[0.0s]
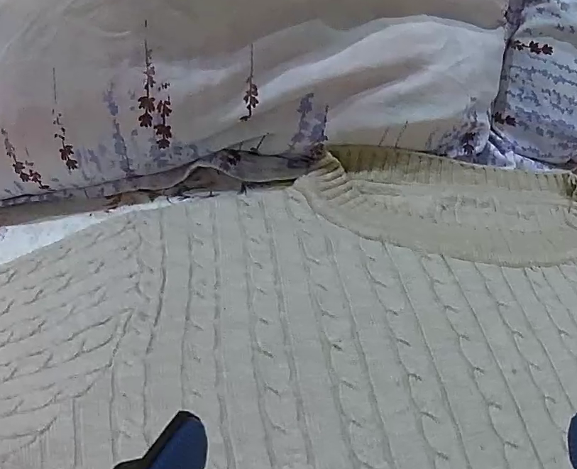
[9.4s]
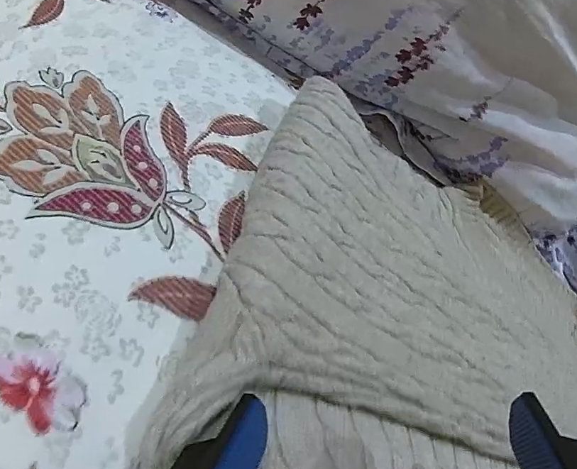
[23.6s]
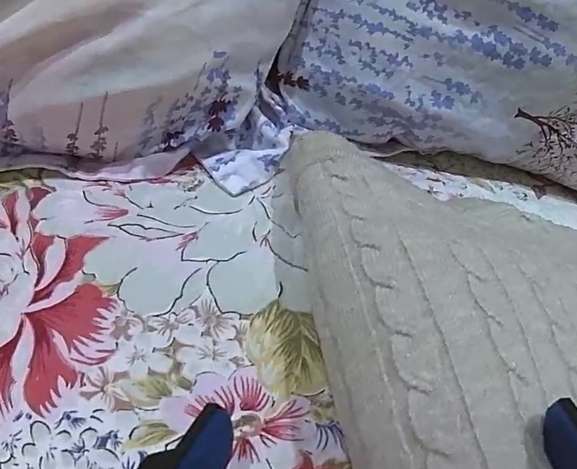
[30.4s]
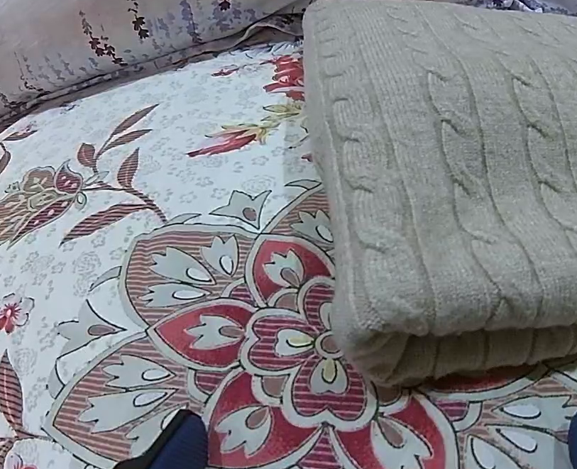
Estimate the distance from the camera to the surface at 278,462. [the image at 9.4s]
Looking through the camera, the surface at 278,462 is about 108 mm away.
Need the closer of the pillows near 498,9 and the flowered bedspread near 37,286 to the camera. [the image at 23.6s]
The pillows near 498,9 and the flowered bedspread near 37,286 differ in depth, and the closer of them is the flowered bedspread.
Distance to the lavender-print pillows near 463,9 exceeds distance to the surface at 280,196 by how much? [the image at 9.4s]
Depth-wise, the lavender-print pillows near 463,9 exceeds the surface at 280,196 by 34 mm.
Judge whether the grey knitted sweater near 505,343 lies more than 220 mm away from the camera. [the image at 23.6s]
no
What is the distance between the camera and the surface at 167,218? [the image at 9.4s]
Along the camera's viewing axis, the surface at 167,218 is 148 mm out.
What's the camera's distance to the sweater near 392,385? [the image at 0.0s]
The sweater near 392,385 lies at roughly 157 mm from the camera.
